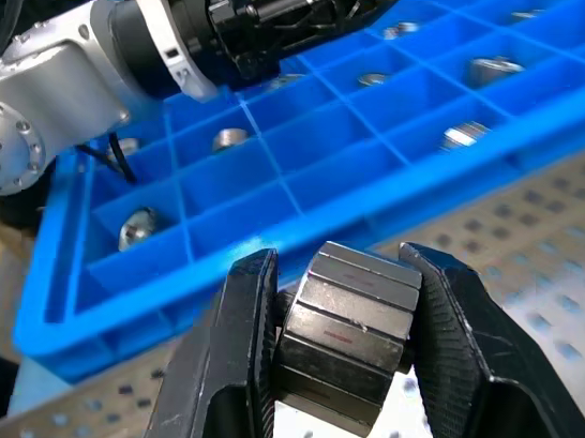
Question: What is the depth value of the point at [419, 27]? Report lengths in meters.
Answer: 0.322 m

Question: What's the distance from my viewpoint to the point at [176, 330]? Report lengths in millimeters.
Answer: 179 mm

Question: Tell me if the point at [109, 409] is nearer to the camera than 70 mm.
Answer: No

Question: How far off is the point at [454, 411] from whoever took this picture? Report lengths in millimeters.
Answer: 67 mm

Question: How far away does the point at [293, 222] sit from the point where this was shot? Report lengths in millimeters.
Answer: 174 mm

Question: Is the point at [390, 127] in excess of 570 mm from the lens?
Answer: No

